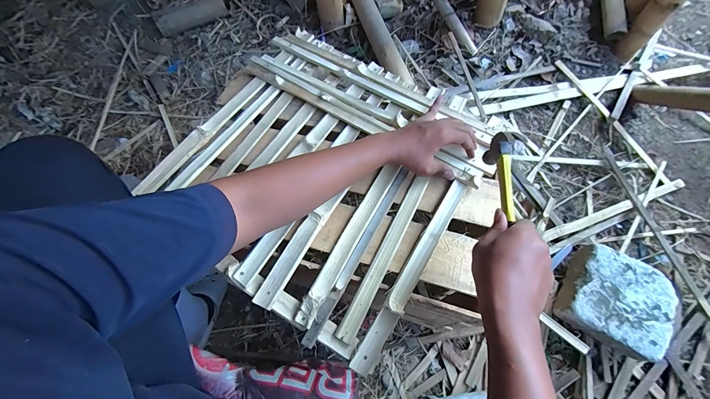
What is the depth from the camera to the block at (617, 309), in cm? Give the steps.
Edges: (565, 273), (678, 330)
Physical span across the line of sight ≈ 30.4 cm
Apparent span = √((678 − 565)² + (330 − 273)²) = 127 px
Focal length ≈ 310 px
Distance from the camera = focal length × physical span ÷ apparent span = 310 × 30.4 ÷ 127 = 74.2 cm
